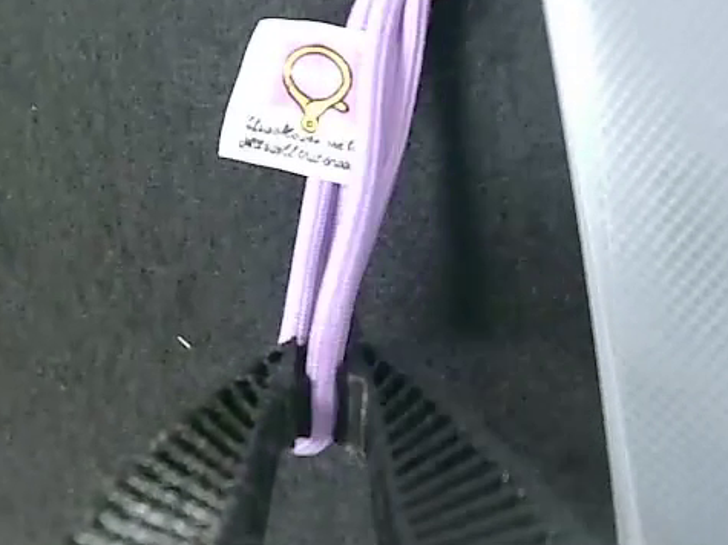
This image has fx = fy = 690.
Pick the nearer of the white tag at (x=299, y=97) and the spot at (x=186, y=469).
spot at (x=186, y=469)
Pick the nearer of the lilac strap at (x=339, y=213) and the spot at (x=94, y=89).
lilac strap at (x=339, y=213)
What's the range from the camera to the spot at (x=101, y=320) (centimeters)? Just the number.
18.4
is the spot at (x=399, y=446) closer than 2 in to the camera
No
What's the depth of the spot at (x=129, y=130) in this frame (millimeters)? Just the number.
177
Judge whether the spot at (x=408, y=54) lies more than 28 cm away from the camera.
No
